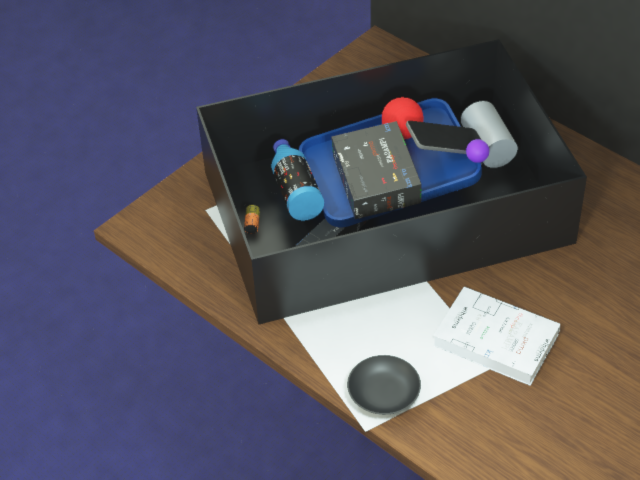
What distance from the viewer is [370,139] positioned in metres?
2.382

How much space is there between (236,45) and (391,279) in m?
2.129

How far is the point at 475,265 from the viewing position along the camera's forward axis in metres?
2.352

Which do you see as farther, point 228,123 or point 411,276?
point 228,123

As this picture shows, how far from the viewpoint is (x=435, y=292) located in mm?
2326

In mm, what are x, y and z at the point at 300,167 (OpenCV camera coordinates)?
(-35, -132, 2391)

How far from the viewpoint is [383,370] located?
2204 mm

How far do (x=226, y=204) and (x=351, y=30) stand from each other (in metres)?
2.099

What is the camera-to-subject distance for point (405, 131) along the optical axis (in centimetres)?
245.0

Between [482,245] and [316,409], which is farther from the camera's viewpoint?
[316,409]

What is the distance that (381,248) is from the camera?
7.359 feet

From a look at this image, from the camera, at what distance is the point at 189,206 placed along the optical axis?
249.3 centimetres

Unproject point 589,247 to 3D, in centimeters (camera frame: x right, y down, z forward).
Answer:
(48.9, 1.4, 238.7)

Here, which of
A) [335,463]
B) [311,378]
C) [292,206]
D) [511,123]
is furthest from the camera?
[335,463]

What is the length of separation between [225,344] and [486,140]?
1.220 m

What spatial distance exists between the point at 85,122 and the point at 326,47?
81.5 centimetres

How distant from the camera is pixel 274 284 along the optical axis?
7.307 ft
